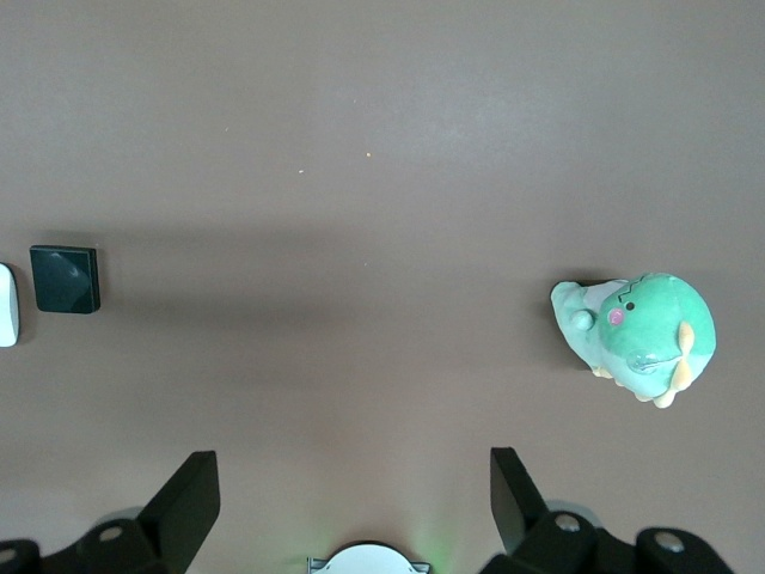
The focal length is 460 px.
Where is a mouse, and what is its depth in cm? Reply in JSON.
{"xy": [8, 299], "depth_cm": 57.7}
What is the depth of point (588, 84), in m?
0.532
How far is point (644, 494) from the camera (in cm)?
68.0
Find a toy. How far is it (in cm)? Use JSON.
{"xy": [641, 331], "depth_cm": 43.7}
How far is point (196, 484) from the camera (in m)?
0.132
